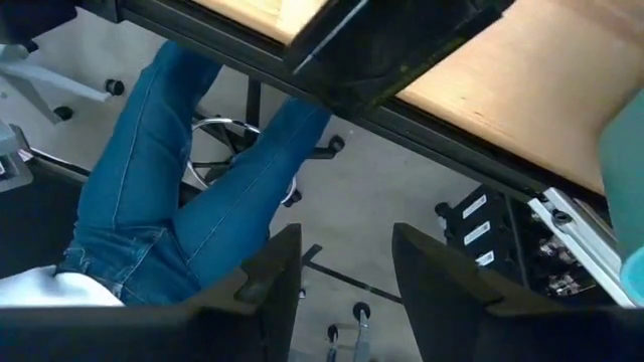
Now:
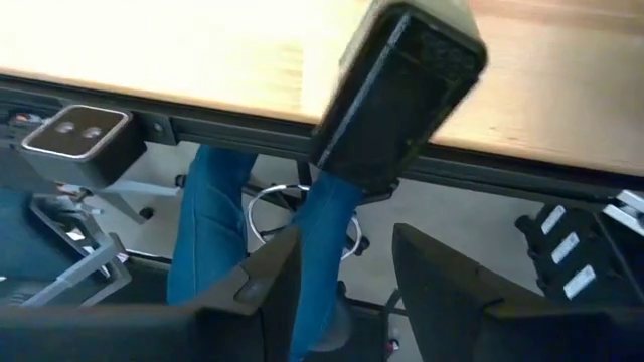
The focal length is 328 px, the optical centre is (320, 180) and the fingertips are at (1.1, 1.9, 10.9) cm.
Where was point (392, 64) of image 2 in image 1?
out of view
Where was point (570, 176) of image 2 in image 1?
[513, 164]
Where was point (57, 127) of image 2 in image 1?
out of view
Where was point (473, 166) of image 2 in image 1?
[434, 132]
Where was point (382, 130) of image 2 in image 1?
[377, 46]
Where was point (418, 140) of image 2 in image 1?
[412, 70]
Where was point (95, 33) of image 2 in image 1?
out of view
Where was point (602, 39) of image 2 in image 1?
[588, 29]
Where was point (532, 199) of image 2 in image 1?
[474, 178]
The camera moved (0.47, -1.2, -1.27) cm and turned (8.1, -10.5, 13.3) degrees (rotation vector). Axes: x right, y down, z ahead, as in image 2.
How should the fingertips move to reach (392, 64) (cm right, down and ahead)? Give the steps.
In image 1: out of view, so can't triangulate
Depth by eye ≈ 8.5 cm
Right of the camera = (x - centre x) · depth / focal length = (392 - 320) · 8.5 / 328 = 1.9 cm
Down from the camera = (y - centre y) · depth / focal length = (64 - 180) · 8.5 / 328 = -3.0 cm
From the fingertips = (right, down, depth) - fingertips = (1.9, -3.0, 8.5) - (1.1, 1.9, 10.9) = (0.8, -4.9, -2.4) cm
If I closed now, would that point be between the fingertips? no
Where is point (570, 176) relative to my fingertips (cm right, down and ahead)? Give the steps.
In image 1: (513, 164)
Lens distortion: small
With the camera's turn undone = (513, 164) rotated by (-8.1, 10.5, -13.3) degrees = (598, 154)
Shift in x = 598 - 570 = 28 px
Pixels from centre = 598 - 320 = 278 px
Depth = (focal length · move right - pixels from centre · move ahead) / shift = (328 · 0.47 - 278 · (-1.27)) / 28 = (154.16 - (-353.06)) / 28 = 507.22 / 28 = 18.1 cm
Right of the camera ≈ 14.0 cm
Down from the camera ≈ -0.2 cm
From the fingertips = (right, down, depth) - fingertips = (14.0, -0.2, 18.1) - (1.1, 1.9, 10.9) = (12.9, -2.1, 7.2) cm
If I closed now, would that point be between the fingertips? no
